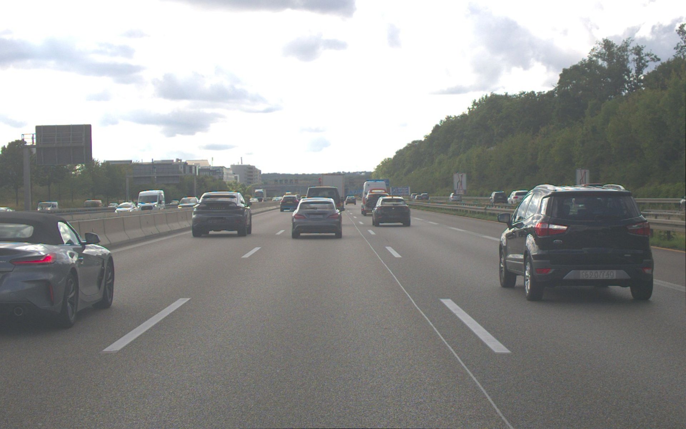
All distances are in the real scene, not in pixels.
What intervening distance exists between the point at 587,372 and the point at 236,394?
3.03 meters

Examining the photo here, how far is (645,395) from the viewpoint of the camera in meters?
9.12

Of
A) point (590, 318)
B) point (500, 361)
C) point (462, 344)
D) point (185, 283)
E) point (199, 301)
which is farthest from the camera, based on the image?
point (185, 283)

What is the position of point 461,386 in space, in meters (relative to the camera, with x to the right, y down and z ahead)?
(0.96, 1.39, 9.71)

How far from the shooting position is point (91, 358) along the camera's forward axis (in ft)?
36.7

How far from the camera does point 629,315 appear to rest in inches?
598

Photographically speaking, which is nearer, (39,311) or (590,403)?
(590,403)

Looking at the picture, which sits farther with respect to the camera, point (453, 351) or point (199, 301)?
point (199, 301)

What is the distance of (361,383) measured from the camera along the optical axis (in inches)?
388

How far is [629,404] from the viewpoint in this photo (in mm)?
8797

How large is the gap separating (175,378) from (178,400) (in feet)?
3.73

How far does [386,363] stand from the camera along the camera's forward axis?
11049 millimetres

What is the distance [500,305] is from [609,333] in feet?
11.2

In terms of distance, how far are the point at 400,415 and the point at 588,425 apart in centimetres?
129

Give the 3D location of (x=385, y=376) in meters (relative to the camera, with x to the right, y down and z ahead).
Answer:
(0.37, 1.38, 10.21)

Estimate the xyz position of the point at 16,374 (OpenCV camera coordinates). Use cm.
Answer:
(-275, 138, 1039)

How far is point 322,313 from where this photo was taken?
15557 millimetres

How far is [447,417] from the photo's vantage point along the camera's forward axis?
826 centimetres

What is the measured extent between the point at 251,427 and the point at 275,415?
0.51m

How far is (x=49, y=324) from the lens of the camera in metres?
12.4

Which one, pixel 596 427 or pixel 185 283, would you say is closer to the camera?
pixel 596 427

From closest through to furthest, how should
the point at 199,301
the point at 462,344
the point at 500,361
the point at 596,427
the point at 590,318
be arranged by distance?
the point at 596,427 < the point at 500,361 < the point at 462,344 < the point at 590,318 < the point at 199,301

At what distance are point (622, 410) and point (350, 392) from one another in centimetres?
207
